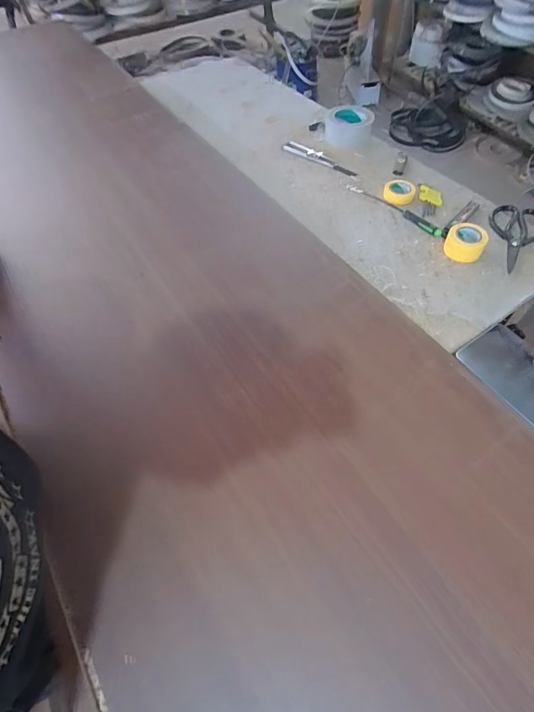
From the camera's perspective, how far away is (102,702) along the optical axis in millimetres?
338

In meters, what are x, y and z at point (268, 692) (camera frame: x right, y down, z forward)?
(0.004, 0.324, 0.336)

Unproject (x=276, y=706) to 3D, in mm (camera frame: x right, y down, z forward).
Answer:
(11, 332, 329)

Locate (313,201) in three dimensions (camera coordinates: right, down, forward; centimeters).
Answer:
(10.3, -32.0, 77.4)

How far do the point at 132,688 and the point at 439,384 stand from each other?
47.6cm

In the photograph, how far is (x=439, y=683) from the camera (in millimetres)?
316

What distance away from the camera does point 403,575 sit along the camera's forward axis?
369 millimetres

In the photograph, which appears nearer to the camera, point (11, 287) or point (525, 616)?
point (525, 616)

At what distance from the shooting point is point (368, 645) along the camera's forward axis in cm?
34.3

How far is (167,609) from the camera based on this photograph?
372 millimetres

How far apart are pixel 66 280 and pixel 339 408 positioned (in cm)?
51.0

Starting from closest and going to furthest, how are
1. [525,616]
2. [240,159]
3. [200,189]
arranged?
[525,616] < [200,189] < [240,159]

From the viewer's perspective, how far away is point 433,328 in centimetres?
55.7

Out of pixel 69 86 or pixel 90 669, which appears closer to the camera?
pixel 90 669

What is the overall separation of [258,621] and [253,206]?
27.19 inches

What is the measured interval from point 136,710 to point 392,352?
48.4 cm

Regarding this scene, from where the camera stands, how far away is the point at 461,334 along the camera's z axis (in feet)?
1.787

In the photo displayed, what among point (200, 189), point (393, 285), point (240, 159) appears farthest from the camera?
point (240, 159)

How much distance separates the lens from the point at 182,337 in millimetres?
580

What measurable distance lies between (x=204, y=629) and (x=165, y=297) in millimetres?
468

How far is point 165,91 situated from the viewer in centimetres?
103.7

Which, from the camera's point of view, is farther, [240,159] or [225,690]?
[240,159]

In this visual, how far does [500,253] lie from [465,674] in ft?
2.063
